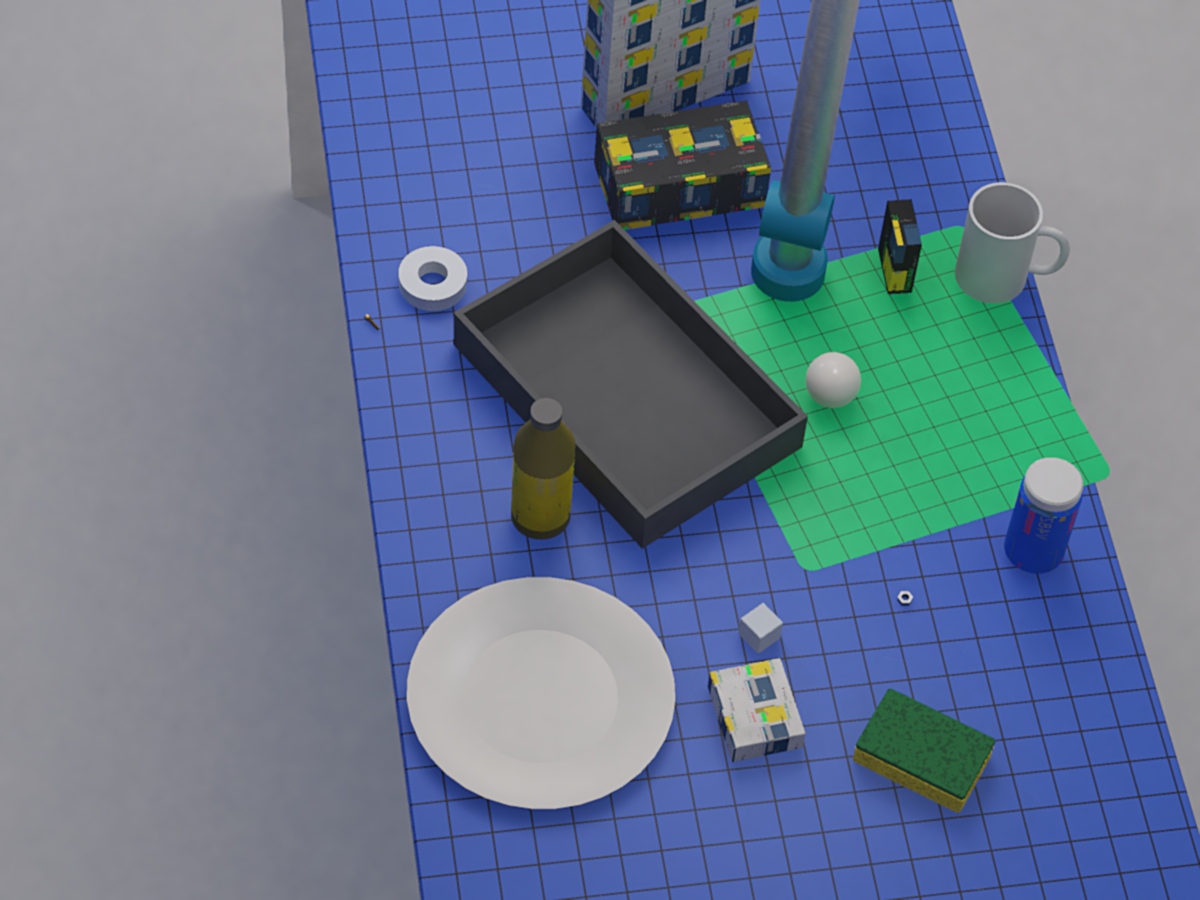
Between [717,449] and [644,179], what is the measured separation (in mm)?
318

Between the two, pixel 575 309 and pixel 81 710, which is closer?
pixel 575 309

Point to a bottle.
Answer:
(542, 473)

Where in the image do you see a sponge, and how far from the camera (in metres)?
[923, 750], 2.827 metres

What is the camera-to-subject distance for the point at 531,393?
9.902 feet

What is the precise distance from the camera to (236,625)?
3.816 m

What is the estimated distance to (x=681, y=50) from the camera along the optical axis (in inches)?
127.48

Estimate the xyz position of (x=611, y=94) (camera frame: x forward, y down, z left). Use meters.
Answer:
(3.233, -0.383, -0.012)

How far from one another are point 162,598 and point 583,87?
38.15 inches

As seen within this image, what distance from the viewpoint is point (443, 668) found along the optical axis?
2879 mm

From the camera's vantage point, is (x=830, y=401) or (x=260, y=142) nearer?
(x=830, y=401)

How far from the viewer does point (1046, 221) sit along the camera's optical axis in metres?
4.268

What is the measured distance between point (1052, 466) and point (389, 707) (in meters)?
1.143

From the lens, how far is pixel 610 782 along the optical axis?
2.812 m

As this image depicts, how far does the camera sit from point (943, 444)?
10.081 feet

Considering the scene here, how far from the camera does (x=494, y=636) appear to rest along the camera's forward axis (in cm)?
290.8

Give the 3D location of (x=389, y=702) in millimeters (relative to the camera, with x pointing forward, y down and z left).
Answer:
(3762, 316, 264)

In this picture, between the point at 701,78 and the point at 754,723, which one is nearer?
the point at 754,723

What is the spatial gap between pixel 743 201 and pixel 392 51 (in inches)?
17.42
